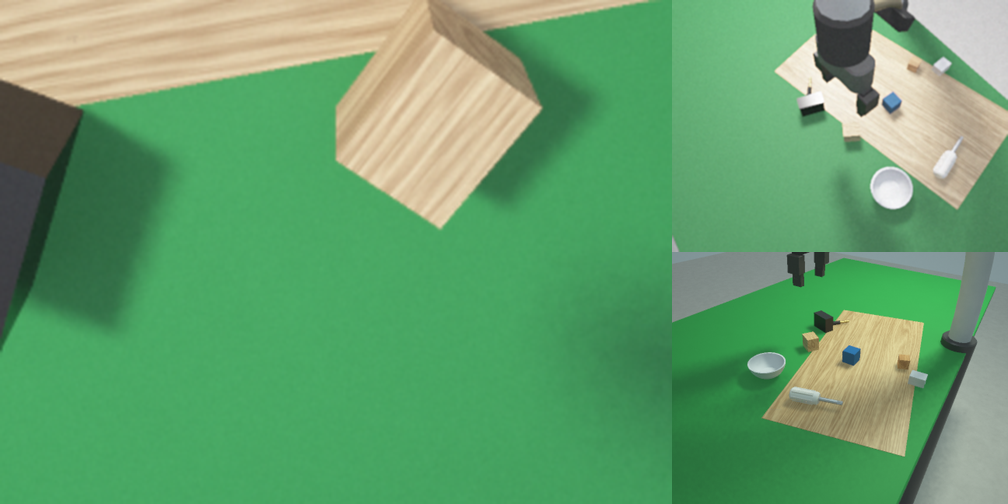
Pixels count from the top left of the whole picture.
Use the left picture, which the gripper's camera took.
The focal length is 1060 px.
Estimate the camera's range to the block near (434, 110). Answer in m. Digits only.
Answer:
0.236
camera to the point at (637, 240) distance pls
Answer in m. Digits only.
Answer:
0.290
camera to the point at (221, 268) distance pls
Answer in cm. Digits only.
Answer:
29.5
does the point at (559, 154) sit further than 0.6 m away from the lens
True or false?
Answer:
False.
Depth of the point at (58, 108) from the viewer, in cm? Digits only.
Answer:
26.8
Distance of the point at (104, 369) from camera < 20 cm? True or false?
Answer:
False.
